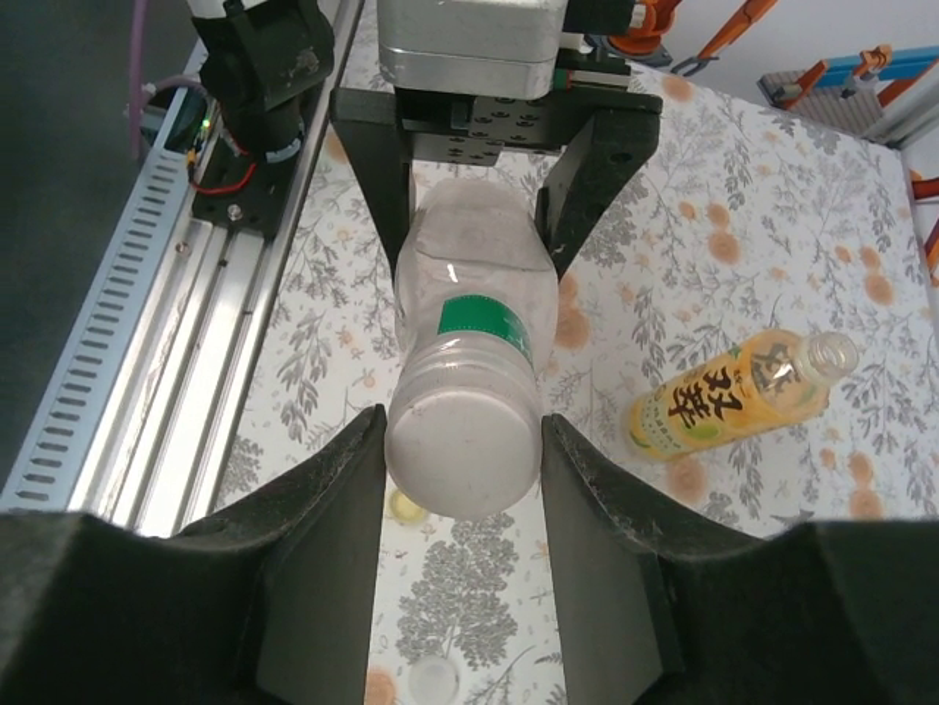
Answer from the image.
**Is the 29 millimetres finger gap wide enough to fit the amber bottle?**
no

**Which way across the photo must the amber bottle be dragged so that it reaches the whitish cap at pixel (464, 457)? Answer right or left.**
left

**Does sliding the amber bottle across to the whitish cap at pixel (464, 457) bring it closer to the camera or take it farther from the camera?**
closer

